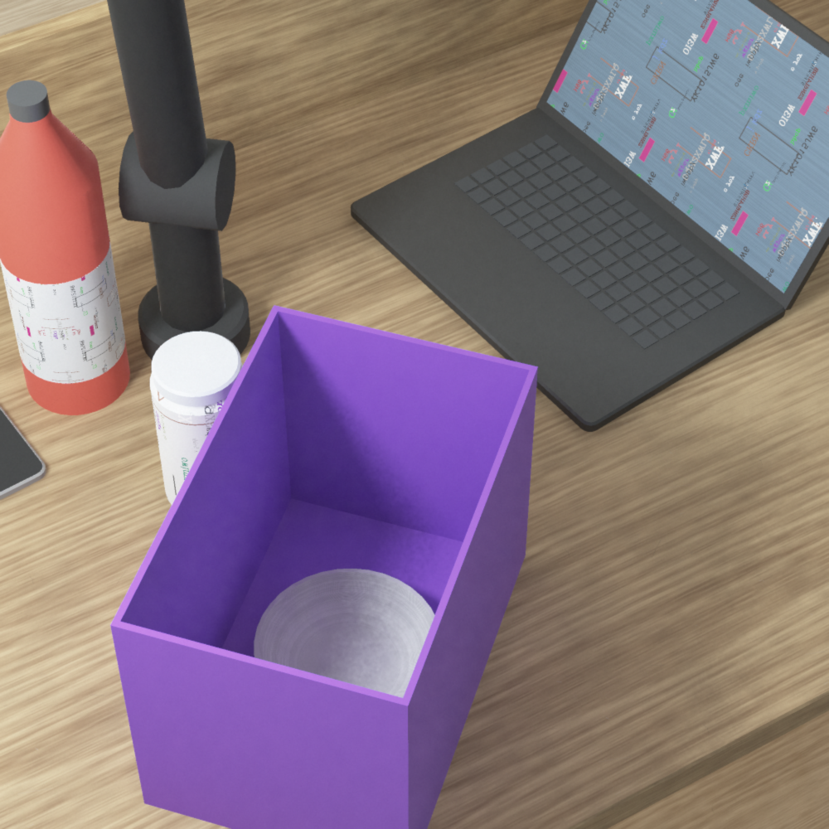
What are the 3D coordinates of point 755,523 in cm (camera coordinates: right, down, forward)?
(27.3, 8.7, 165.5)

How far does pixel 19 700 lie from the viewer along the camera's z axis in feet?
5.07

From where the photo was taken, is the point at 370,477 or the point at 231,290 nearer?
the point at 370,477

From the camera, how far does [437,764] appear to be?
144.9 cm

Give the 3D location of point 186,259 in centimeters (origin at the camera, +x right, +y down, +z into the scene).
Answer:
(-18.6, -12.6, 168.4)

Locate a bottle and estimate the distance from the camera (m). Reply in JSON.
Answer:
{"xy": [58, 260], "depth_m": 1.597}

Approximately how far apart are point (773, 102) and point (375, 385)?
0.50 meters

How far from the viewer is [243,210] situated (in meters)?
1.90

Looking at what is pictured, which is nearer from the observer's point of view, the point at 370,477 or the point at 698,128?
the point at 370,477

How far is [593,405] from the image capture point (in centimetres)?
172.2

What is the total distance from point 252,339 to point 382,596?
31.4 cm

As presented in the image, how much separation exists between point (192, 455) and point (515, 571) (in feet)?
0.87

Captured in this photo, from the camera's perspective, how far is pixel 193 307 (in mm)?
1726

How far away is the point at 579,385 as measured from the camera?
68.39 inches

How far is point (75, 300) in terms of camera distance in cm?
163.4

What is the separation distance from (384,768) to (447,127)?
0.81 meters

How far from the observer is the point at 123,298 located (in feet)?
5.98

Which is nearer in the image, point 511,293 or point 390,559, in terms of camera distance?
point 390,559
